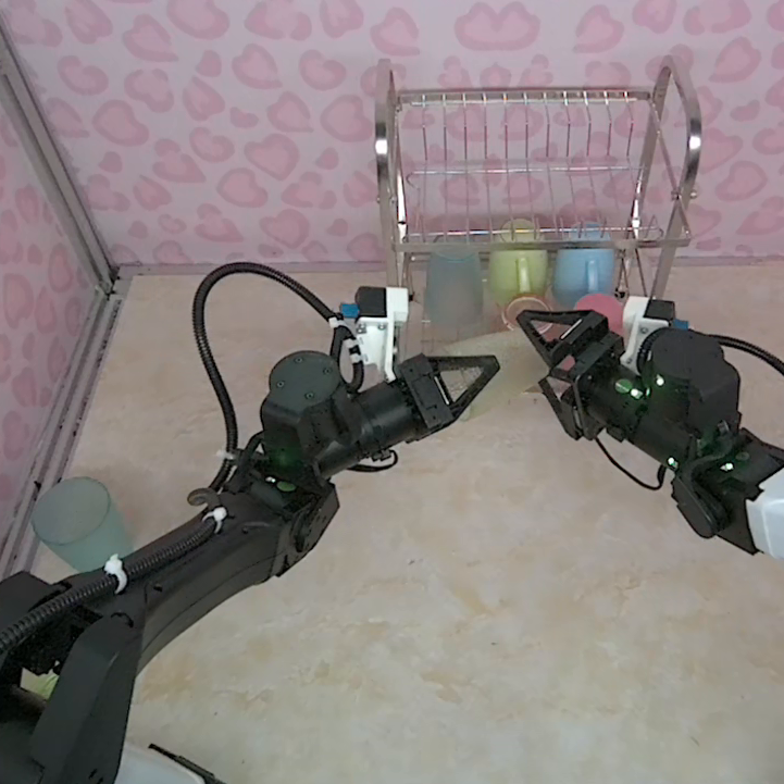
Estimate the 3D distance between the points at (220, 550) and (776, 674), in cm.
61.5
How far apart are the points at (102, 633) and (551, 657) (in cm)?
54.1
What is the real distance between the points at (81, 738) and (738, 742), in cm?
64.7
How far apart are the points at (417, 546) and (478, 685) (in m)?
0.17
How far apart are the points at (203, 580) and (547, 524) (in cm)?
50.6
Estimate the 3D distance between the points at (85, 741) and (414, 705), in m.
0.46
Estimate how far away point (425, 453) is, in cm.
102.5
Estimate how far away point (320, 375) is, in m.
0.64
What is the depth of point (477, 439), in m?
1.03
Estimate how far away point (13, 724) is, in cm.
44.7
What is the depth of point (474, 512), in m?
0.97
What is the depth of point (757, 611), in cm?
90.3
